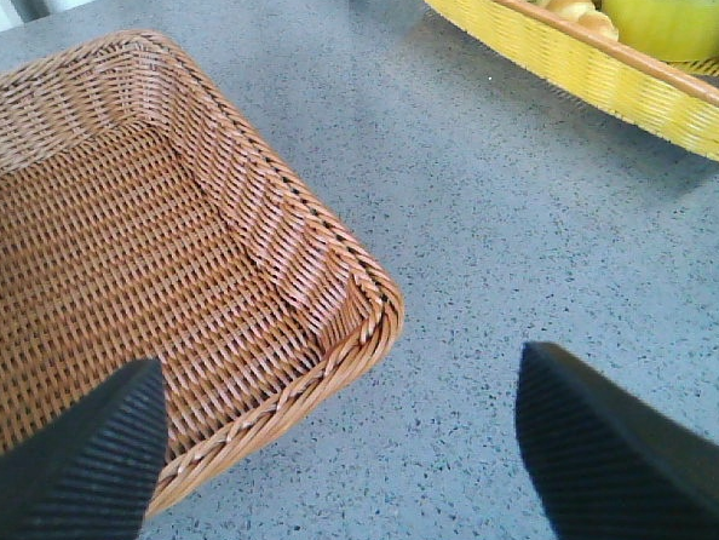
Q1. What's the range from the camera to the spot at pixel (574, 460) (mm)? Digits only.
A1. 89

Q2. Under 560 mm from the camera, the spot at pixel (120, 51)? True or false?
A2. true

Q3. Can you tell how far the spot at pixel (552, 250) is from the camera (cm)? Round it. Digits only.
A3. 38

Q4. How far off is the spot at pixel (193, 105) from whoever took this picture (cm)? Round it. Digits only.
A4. 41

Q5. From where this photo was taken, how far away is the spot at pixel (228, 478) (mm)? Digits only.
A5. 304

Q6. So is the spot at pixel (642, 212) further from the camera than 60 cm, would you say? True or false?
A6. false

